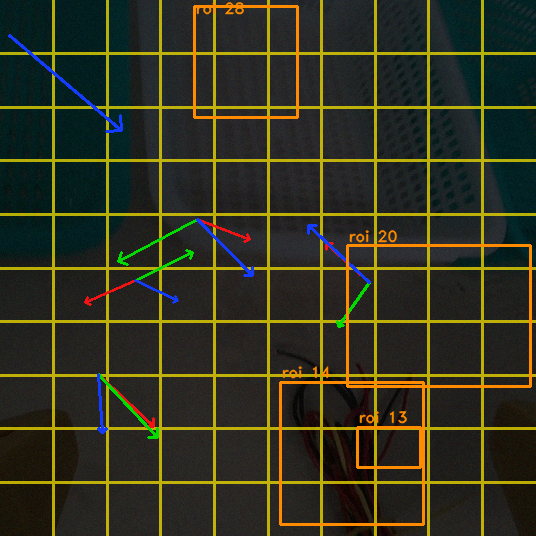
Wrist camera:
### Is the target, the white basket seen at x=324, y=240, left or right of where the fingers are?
right

